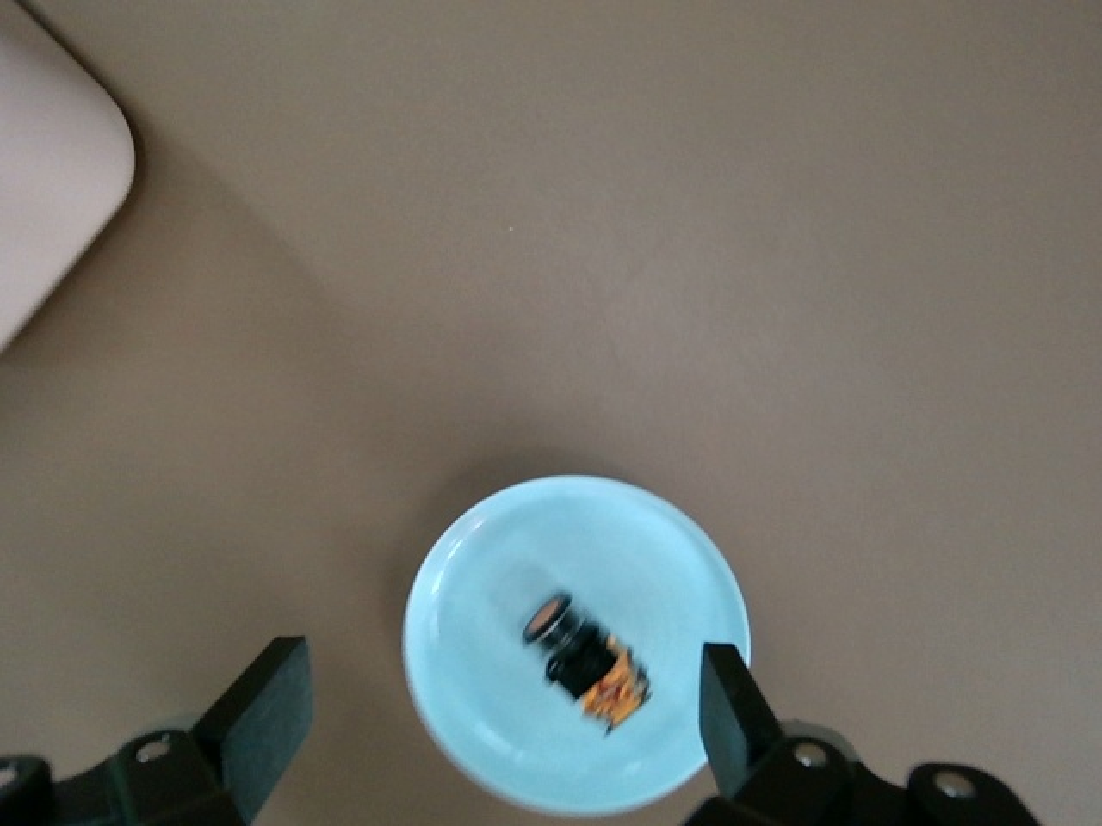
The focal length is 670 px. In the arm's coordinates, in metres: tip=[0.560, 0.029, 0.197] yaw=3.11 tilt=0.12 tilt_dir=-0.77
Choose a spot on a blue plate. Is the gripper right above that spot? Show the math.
Blue plate: pixel (598, 541)
Going straight down, the gripper lands at: (564, 516)
Gap right in the picture ~ 0.018 m
Gap up in the picture ~ -0.013 m
Picture right, in the arm's axes = (cos(yaw), sin(yaw)) = (cos(3.11), sin(3.11)) = (-1.000, 0.032)
Picture up, in the arm's axes = (-sin(yaw), cos(yaw)) = (-0.032, -1.000)
Move = gap right * picture right + gap up * picture up = 0.018 * (-1.000, 0.032) + (-0.013) * (-0.032, -1.000) = (-0.018, 0.014) m
Goal = tip + move = (0.560, 0.029) + (-0.018, 0.014) = (0.542, 0.043) m
Distance to move = sqrt((-0.018)**2 + 0.014**2) = 0.023 m
Lined up (within 0.02 m)? 0.023 >= 0.02, so no
